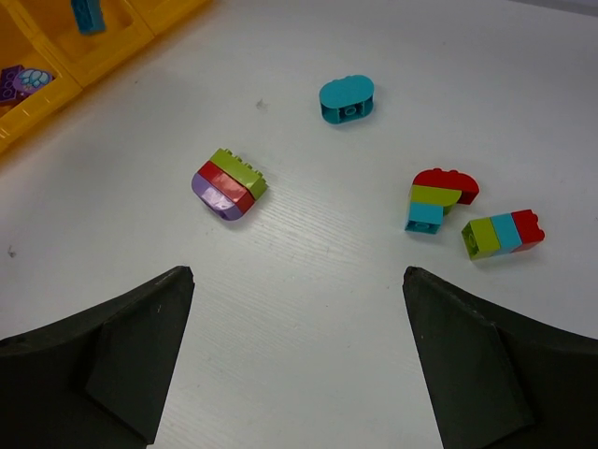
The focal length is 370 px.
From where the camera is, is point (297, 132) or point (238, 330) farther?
point (297, 132)

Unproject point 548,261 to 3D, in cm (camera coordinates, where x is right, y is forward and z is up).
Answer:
(24.2, 35.0, -3.7)

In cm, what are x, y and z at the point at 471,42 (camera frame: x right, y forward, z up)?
(21.7, 45.0, 22.3)

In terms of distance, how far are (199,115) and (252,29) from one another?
0.498 ft

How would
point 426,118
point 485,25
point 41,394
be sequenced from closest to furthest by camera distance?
point 41,394 < point 426,118 < point 485,25

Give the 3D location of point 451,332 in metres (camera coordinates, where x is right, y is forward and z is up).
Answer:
(0.043, 0.101, -0.030)

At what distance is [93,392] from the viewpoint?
0.08 meters

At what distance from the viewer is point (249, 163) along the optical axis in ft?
1.43

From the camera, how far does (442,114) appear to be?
42.1 cm

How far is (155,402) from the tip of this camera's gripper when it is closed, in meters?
0.07

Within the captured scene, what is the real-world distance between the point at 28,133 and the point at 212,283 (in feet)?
1.19

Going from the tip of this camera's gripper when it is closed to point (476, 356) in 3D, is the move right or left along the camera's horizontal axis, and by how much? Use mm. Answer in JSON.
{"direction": "right", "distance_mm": 43}

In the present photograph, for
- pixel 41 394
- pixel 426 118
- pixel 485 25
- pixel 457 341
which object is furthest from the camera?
pixel 485 25

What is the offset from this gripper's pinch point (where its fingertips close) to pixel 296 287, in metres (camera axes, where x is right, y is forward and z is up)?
(0.001, 0.229, -0.045)

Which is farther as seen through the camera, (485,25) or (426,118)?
(485,25)

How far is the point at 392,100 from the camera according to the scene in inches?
17.23

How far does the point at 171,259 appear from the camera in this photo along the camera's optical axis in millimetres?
410

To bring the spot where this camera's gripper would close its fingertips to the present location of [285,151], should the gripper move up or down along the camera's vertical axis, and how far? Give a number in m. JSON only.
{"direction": "up", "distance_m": 0.106}

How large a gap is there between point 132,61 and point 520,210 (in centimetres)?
53.1

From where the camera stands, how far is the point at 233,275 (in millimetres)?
392

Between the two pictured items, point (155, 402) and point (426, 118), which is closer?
point (155, 402)

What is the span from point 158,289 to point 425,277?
0.09m

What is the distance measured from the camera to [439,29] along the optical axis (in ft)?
1.52

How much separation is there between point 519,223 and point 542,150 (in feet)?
0.36

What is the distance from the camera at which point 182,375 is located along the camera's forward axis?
0.36 meters

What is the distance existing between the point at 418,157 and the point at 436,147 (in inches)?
0.96

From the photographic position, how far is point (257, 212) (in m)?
0.41
